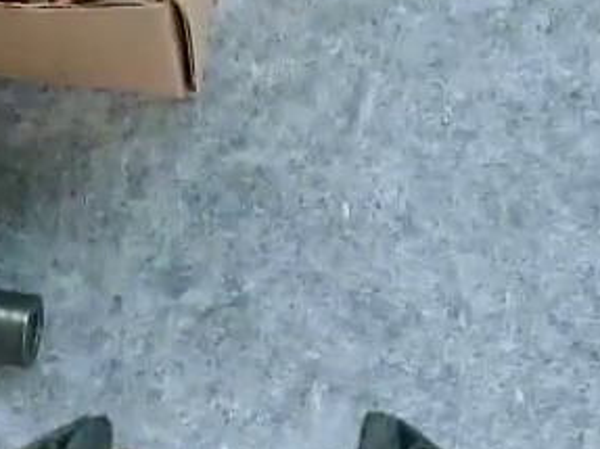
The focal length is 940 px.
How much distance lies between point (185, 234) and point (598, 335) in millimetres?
106

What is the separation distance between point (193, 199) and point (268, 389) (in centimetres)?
5.2

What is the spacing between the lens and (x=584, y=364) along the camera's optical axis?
23.6 centimetres

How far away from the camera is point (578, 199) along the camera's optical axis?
0.242 metres

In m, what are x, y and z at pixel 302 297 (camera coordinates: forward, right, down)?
(0.236, 0.001, 0.018)

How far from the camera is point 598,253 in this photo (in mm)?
240

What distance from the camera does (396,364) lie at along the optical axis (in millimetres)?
234

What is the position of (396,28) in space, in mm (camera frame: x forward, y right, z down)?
(248, 24, -50)

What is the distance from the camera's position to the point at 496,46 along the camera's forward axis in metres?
0.247

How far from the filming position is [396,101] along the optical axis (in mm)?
244

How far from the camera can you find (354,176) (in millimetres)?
241

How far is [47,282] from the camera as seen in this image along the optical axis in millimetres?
235

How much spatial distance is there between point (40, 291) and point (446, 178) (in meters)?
0.107

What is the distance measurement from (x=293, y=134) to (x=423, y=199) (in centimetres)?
3.7

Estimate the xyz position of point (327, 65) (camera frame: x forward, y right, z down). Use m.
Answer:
(0.245, 0.007, -0.041)

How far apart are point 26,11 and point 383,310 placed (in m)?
0.112

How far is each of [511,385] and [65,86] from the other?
136 millimetres

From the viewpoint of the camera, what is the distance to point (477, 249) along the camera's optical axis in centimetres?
23.9
